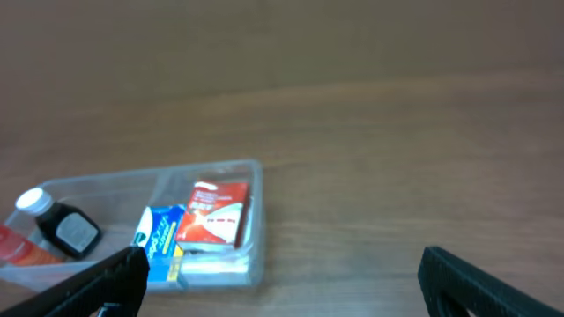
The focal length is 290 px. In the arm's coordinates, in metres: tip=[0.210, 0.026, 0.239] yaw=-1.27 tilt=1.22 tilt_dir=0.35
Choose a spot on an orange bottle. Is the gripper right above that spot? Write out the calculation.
Orange bottle: pixel (22, 254)
Where the gripper would land: below the picture
Error right in the picture ≈ -0.333 m
Error up in the picture ≈ 0.113 m
Picture right, in the arm's axes = (cos(yaw), sin(yaw)) = (cos(-1.27), sin(-1.27)) = (0.296, -0.955)
Picture up, in the arm's axes = (-sin(yaw), cos(yaw)) = (0.955, 0.296)
Move = error right × picture right + error up × picture up = -0.333 × (0.296, -0.955) + 0.113 × (0.955, 0.296) = (0.009, 0.351) m
Target = tip + move = (0.210, 0.026) + (0.009, 0.351) = (0.219, 0.377) m
Distance to move = √(0.009² + 0.351²) = 0.351 m
Lined up (within 0.02 m)? 0.351 ≥ 0.02, so no
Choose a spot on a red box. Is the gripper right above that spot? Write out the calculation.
Red box: pixel (210, 224)
Where the gripper would land: below the picture
Error right in the picture ≈ -0.107 m
Error up in the picture ≈ 0.137 m
Picture right, in the arm's axes = (cos(yaw), sin(yaw)) = (cos(-1.27), sin(-1.27)) = (0.296, -0.955)
Picture up, in the arm's axes = (-sin(yaw), cos(yaw)) = (0.955, 0.296)
Move = error right × picture right + error up × picture up = -0.107 × (0.296, -0.955) + 0.137 × (0.955, 0.296) = (0.099, 0.143) m
Target = tip + move = (0.210, 0.026) + (0.099, 0.143) = (0.309, 0.169) m
Distance to move = √(0.099² + 0.143²) = 0.174 m
Lined up (within 0.02 m)? 0.174 ≥ 0.02, so no
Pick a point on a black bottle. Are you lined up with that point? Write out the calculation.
Black bottle: pixel (69, 229)
Where the gripper would land: below the picture
Error right in the picture ≈ -0.316 m
Error up in the picture ≈ 0.159 m
Picture right, in the arm's axes = (cos(yaw), sin(yaw)) = (cos(-1.27), sin(-1.27)) = (0.296, -0.955)
Picture up, in the arm's axes = (-sin(yaw), cos(yaw)) = (0.955, 0.296)
Move = error right × picture right + error up × picture up = -0.316 × (0.296, -0.955) + 0.159 × (0.955, 0.296) = (0.058, 0.349) m
Target = tip + move = (0.210, 0.026) + (0.058, 0.349) = (0.268, 0.375) m
Distance to move = √(0.058² + 0.349²) = 0.354 m
Lined up (within 0.02 m)? 0.354 ≥ 0.02, so no
